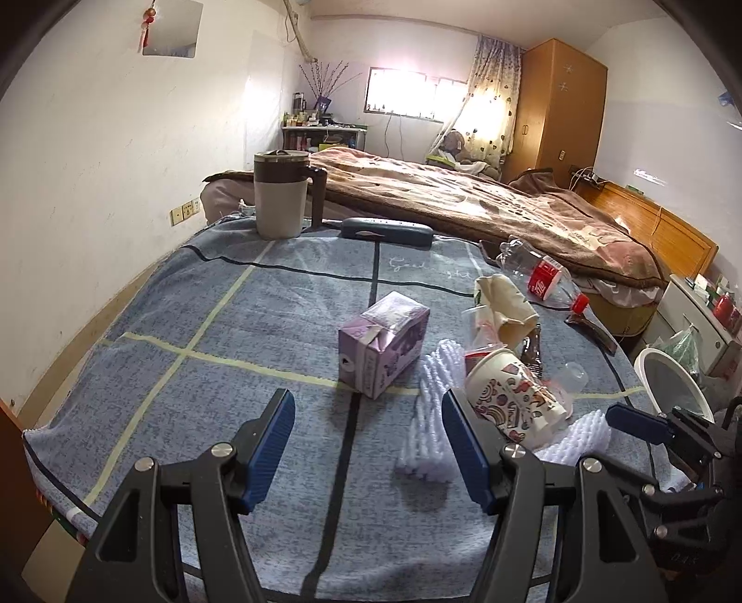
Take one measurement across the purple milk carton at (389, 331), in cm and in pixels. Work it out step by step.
Actual size ~ 8.5 cm
Edges: (340, 380), (418, 303)
Size in the image = sqrt((418 - 340)**2 + (380 - 303)**2) = 110 px
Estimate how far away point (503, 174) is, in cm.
233.5
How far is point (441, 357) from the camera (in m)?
0.211
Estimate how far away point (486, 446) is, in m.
0.077
